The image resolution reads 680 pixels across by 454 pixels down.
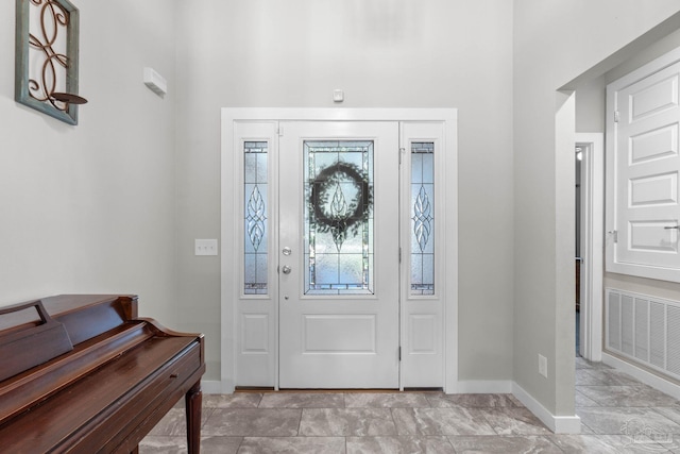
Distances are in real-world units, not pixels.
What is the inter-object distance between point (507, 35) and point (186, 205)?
112 inches

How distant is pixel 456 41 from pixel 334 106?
3.53ft

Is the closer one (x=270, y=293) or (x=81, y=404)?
(x=81, y=404)

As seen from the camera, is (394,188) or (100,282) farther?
(394,188)

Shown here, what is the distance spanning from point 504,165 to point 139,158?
2.61 meters

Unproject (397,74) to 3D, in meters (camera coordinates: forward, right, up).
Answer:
(2.66, 0.45, 1.19)

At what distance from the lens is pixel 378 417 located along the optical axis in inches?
90.4

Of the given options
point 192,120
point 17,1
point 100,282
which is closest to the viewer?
point 17,1

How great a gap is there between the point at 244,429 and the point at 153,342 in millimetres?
1111

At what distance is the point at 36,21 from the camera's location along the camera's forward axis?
4.67 ft

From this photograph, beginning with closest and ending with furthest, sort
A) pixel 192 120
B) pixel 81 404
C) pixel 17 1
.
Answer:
pixel 81 404 < pixel 17 1 < pixel 192 120

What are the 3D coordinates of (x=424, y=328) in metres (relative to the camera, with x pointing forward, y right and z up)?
(2.68, 0.66, -0.79)

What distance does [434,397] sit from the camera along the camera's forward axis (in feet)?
8.45

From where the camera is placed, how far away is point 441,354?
267cm

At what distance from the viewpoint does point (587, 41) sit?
189 centimetres

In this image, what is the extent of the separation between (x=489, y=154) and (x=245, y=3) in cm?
223

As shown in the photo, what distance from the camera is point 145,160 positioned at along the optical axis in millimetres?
2246

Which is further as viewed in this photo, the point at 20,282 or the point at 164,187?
the point at 164,187

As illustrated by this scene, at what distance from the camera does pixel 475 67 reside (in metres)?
2.66

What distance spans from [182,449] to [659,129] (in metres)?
4.08

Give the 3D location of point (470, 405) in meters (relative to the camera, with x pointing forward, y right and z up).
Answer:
(2.46, 0.94, -1.29)

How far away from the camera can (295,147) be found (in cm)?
267

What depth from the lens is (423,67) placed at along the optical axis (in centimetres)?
266
